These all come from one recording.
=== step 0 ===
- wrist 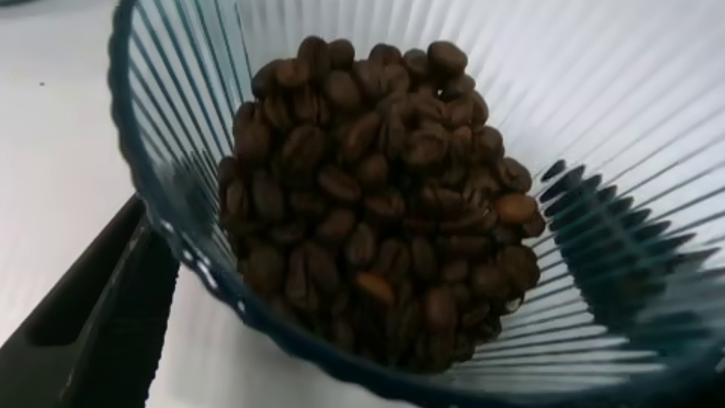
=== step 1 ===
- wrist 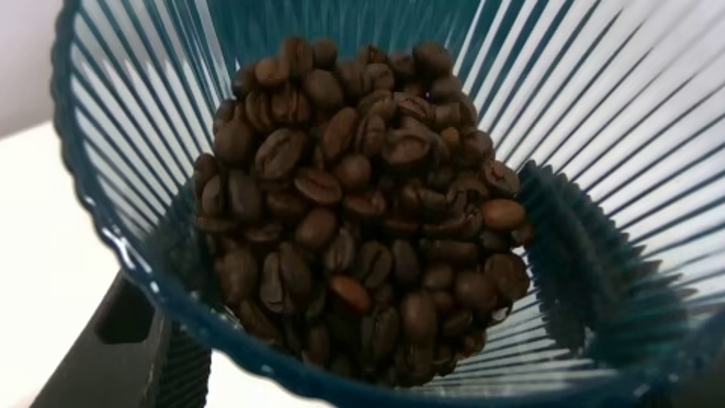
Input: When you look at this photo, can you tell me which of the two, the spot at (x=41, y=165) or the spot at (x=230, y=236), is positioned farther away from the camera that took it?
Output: The farther one is the spot at (x=41, y=165).
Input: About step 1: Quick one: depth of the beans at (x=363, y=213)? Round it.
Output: It's 9 cm away.
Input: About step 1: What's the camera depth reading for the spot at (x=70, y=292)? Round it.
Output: Its depth is about 28 cm.
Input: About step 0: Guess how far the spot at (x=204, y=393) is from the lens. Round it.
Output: It's roughly 13 cm from the lens.
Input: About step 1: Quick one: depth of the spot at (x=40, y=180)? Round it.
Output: Depth: 31 cm.
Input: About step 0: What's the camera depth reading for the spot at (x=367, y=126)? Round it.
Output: 10 cm, roughly.
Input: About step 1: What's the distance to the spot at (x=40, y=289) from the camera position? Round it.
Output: Estimated at 28 cm.
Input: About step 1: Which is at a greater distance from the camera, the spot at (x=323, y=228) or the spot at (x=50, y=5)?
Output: It would be the spot at (x=50, y=5).
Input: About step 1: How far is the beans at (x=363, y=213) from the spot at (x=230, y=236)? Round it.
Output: That's roughly 3 cm.
